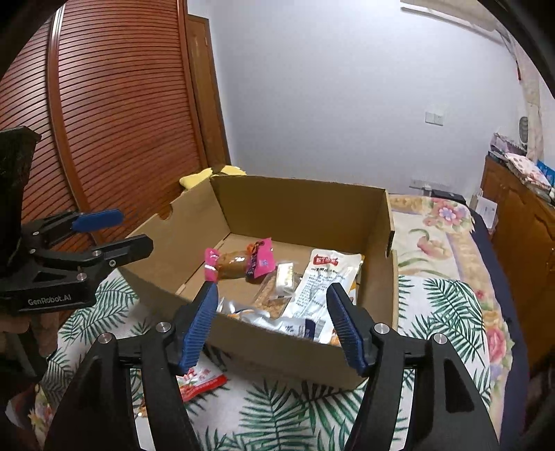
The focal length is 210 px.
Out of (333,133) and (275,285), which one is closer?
(275,285)

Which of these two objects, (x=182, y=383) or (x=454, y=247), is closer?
(x=182, y=383)

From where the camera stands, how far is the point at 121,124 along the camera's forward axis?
2.014 ft

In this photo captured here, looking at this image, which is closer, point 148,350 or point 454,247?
point 148,350

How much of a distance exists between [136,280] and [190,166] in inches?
37.90

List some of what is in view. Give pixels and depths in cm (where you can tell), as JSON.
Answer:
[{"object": "floral quilt", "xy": [434, 222], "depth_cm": 81.2}, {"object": "white pouch", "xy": [323, 281], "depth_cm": 27.0}, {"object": "silver pouch", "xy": [250, 312]}, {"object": "pink-wrapped snack", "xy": [239, 265], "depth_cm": 32.5}, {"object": "open cardboard box", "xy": [278, 347], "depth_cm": 14.0}, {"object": "red-and-white packet", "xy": [201, 382], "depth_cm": 18.7}]

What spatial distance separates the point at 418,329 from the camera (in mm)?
211

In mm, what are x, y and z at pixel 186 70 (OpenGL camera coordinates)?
(-445, 822, -810)

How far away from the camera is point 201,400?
174 mm

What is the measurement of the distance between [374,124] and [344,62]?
586 millimetres

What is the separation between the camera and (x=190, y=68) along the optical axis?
827 millimetres

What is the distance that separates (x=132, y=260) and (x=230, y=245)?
0.272 meters

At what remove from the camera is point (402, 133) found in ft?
4.647

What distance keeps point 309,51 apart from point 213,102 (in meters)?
1.020

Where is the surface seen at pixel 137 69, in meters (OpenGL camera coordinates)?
(-0.575, 0.685, -0.578)

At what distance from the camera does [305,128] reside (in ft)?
5.773

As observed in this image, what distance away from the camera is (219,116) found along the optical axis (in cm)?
187.2

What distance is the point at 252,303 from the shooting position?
289mm
